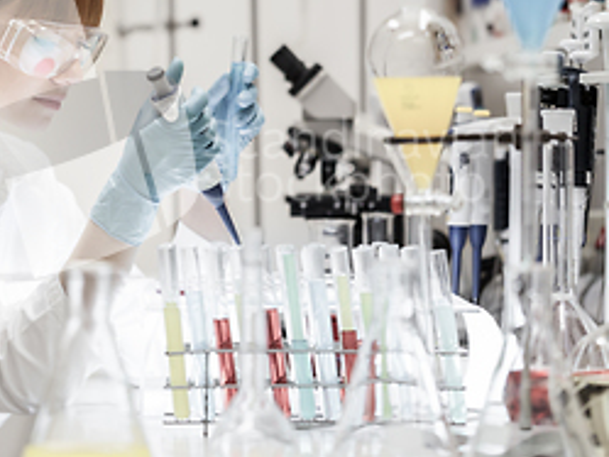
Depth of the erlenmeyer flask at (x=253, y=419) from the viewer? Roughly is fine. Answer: 1.3 m
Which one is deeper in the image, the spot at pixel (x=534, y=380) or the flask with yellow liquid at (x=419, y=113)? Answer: the flask with yellow liquid at (x=419, y=113)
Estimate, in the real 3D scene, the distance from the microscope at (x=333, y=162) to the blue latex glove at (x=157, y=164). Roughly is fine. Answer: 0.8 m
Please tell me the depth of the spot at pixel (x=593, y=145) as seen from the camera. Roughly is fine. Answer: 1.9 m
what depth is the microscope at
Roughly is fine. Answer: 2.5 m
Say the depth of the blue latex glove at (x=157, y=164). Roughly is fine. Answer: 1.7 m
